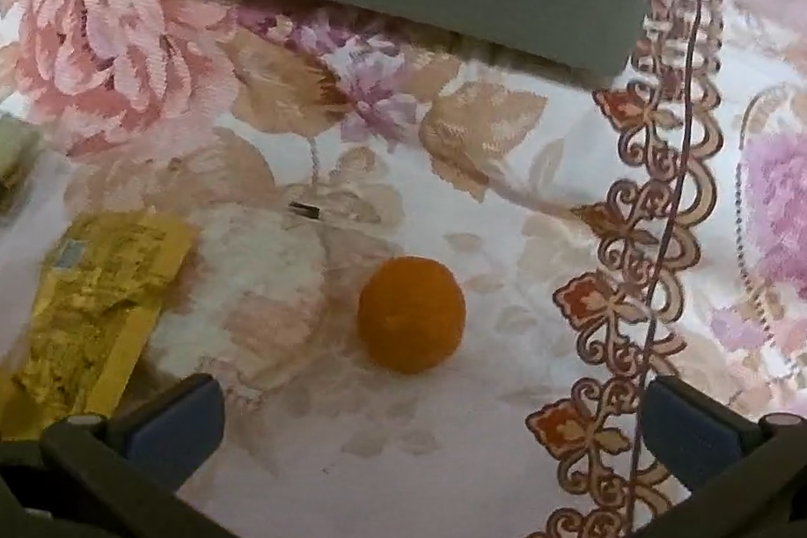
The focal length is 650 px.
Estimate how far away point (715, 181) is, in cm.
21.8
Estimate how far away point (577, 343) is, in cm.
21.9
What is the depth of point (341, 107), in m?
0.260
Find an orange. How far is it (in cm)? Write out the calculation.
Position in the image: (413, 301)
Edge pixels: (411, 257), (411, 373)
Span in pixels = 373 − 257 = 116 px
Actual span ≈ 3.7 cm
Distance = focal length × actual span / span in pixels = 650 × 3.7 / 116 = 20.7 cm
